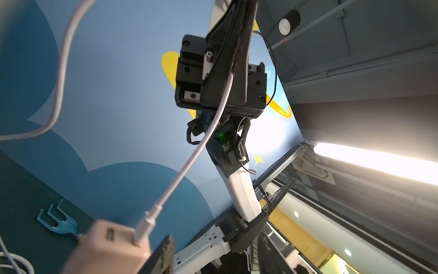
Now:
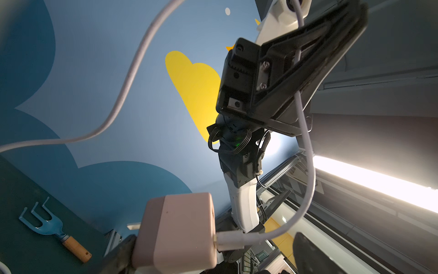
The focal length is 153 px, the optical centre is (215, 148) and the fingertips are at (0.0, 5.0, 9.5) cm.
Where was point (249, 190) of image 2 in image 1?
[241, 178]
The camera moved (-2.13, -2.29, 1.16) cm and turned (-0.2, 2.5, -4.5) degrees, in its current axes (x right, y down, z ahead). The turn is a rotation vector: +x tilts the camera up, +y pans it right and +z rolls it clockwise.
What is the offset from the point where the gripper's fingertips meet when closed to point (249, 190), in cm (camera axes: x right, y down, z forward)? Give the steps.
In image 1: (241, 178)
Lens distortion: small, but non-square pixels can throw off triangulation
Depth ~ 33.2 cm
Right of the camera ~ 7.3 cm
Down from the camera ~ 8.3 cm
From the fingertips = (right, down, depth) - fingertips = (7.3, 8.3, 33.2) - (0.0, 5.0, 9.5) = (7.3, 3.3, 23.7) cm
If I closed now, would that point be between the fingertips? no
